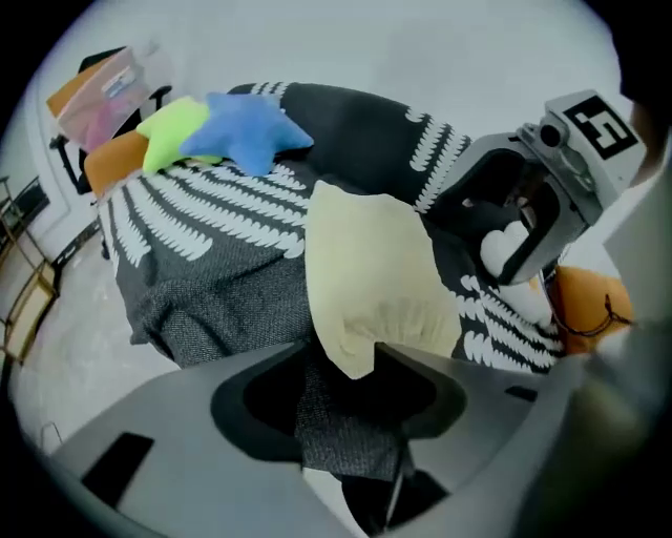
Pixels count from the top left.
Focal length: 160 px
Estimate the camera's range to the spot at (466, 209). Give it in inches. 14.3 in
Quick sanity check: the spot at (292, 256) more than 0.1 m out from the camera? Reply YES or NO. YES
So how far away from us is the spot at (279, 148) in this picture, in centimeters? 37.1 cm
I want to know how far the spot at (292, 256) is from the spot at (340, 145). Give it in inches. 16.0 in
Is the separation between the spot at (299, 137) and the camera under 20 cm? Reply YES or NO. NO
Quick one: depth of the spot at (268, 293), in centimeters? 17.3 cm
